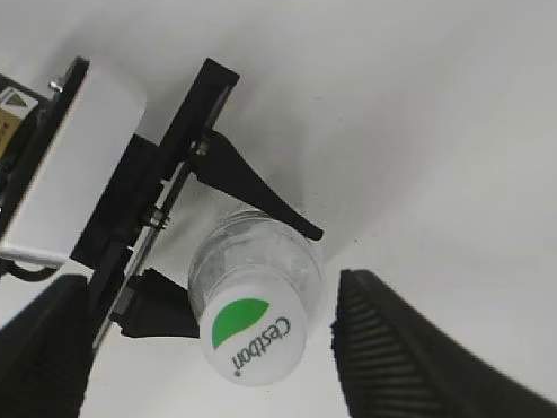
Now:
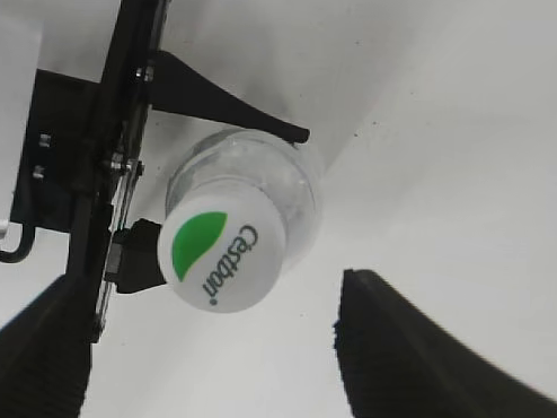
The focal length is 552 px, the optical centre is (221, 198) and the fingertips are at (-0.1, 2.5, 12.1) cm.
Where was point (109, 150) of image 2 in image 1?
[151, 206]
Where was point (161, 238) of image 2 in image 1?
[207, 311]
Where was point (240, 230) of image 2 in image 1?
[276, 320]
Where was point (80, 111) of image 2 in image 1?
[136, 166]
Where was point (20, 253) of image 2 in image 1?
[41, 275]
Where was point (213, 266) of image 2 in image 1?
[246, 344]
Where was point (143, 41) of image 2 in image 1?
[202, 118]
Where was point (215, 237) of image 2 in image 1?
[254, 321]
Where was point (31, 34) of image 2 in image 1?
[135, 106]
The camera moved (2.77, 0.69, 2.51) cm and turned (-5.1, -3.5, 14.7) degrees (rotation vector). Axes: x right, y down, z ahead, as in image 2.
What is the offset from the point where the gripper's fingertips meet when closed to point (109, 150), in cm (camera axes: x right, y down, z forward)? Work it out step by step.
Match in image 1: (151, 206)
Lens distortion: small
Without the rotation = (151, 206) rotated by (5.1, 3.5, -14.7) degrees = (183, 171)
Parallax in x = 183 - 109 = 74 px
Pixels from centre = 183 - 221 = -38 px
Depth = (focal length × move right - pixels from centre × move ahead) / parallax = (552 × 2.77 - (-38) × 2.51) / 74 = (1529.04 - (-95.38)) / 74 = 1624.42 / 74 = 22.0 cm
Right of the camera = (x - centre x) × depth / focal length = (109 - 221) × 22.0 / 552 = -4.5 cm
Down from the camera = (y - centre y) × depth / focal length = (150 - 198) × 22.0 / 552 = -1.9 cm
From the fingertips = (right, down, depth) - fingertips = (-4.5, -1.9, 22.0) - (-0.1, 2.5, 12.1) = (-4.4, -4.4, 9.9) cm
Between the fingers? no
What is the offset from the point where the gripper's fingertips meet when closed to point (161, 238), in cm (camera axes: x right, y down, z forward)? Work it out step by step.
Match in image 1: (207, 311)
Lens distortion: small
Without the rotation = (207, 311) rotated by (5.1, 3.5, -14.7) degrees = (263, 257)
Parallax in x = 263 - 161 = 102 px
Pixels from centre = 263 - 221 = 42 px
Depth = (focal length × move right - pixels from centre × move ahead) / parallax = (552 × 2.77 - 42 × 2.51) / 102 = (1529.04 - 105.42) / 102 = 1423.62 / 102 = 14.0 cm
Right of the camera = (x - centre x) × depth / focal length = (161 - 221) × 14.0 / 552 = -1.5 cm
Down from the camera = (y - centre y) × depth / focal length = (238 - 198) × 14.0 / 552 = 1.0 cm
From the fingertips = (right, down, depth) - fingertips = (-1.5, 1.0, 14.0) - (-0.1, 2.5, 12.1) = (-1.4, -1.5, 1.9) cm
Between the fingers? no
